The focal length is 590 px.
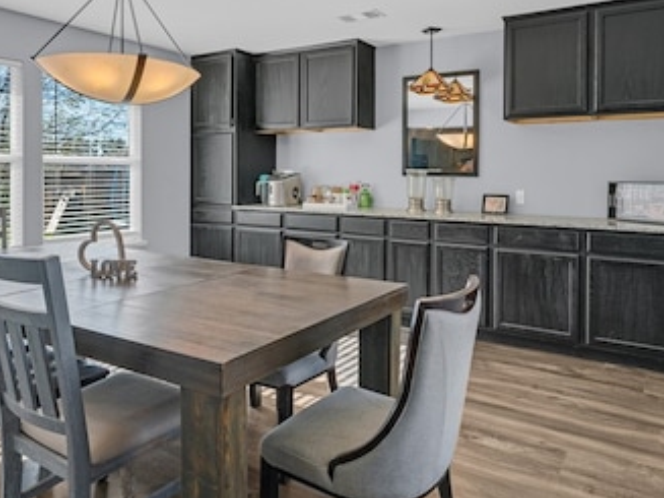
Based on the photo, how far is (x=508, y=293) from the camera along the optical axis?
4340 millimetres

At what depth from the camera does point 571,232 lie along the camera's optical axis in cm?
403

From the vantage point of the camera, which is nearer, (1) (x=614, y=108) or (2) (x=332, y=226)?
(1) (x=614, y=108)

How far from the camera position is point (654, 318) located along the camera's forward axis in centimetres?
379

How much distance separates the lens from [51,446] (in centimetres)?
189

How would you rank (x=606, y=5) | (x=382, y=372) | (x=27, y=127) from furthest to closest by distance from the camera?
(x=27, y=127) > (x=606, y=5) > (x=382, y=372)

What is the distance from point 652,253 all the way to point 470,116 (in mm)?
1880

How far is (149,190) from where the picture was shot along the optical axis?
5.65m

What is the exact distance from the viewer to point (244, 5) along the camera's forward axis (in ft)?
13.3

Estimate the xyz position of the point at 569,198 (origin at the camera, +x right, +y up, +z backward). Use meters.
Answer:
(1.88, 0.42, -4.58)

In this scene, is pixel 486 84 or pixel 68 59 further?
pixel 486 84

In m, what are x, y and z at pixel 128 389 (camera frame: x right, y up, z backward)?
(-0.72, -0.48, -2.18)

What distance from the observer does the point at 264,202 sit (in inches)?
229

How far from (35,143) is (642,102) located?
177 inches

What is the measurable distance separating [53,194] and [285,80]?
226 cm

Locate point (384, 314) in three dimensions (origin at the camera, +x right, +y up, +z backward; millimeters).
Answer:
(207, -239, -2322)

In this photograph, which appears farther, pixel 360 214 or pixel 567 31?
pixel 360 214

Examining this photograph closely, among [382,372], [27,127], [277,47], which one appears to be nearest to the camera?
[382,372]

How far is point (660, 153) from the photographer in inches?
164

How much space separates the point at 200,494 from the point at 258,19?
3.72 metres

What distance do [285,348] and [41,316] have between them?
0.68 m

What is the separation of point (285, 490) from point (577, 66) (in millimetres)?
3352

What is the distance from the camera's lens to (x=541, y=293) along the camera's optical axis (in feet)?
13.8
